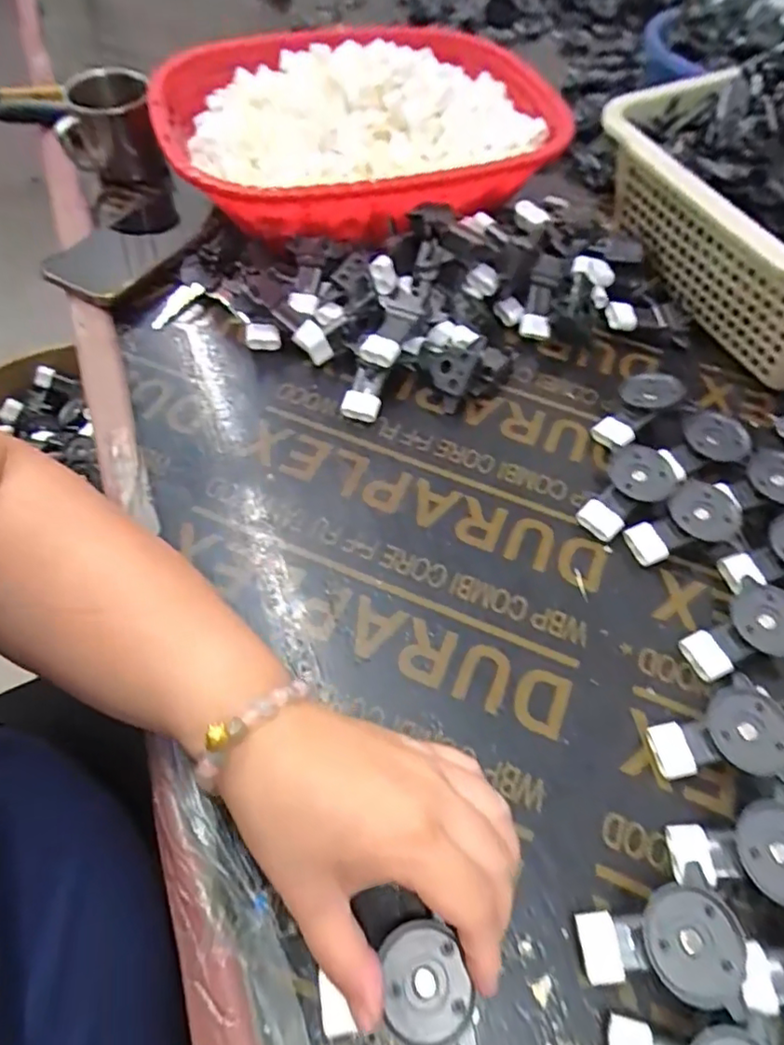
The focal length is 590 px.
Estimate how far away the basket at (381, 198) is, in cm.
56.5
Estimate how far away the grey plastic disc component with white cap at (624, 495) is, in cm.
39.8
